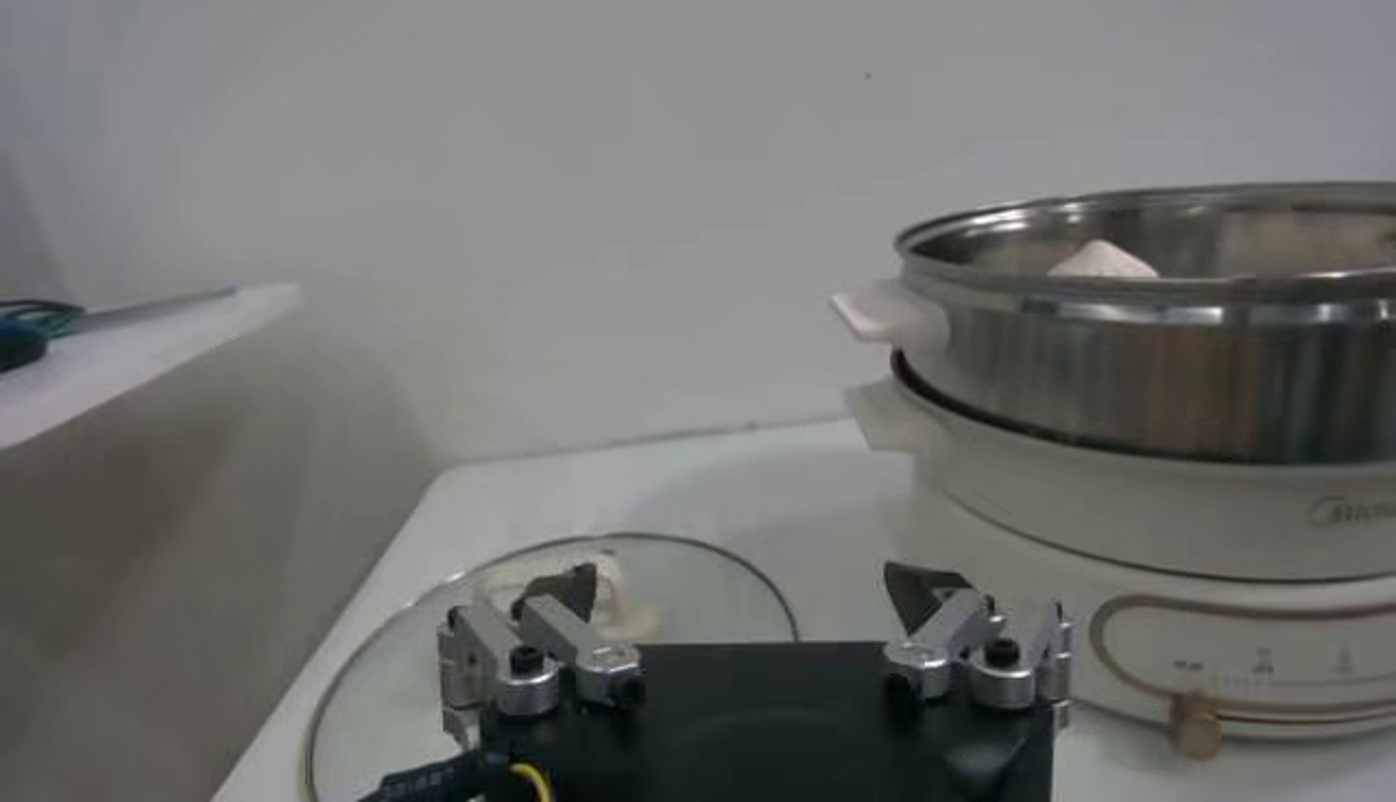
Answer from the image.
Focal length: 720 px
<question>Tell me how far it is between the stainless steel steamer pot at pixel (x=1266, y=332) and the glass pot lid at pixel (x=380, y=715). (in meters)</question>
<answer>Roughly 0.465 meters.</answer>
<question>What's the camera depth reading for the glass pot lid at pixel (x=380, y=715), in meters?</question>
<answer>Roughly 0.410 meters.</answer>
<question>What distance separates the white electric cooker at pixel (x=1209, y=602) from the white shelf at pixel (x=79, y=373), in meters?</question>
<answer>Roughly 0.554 meters.</answer>
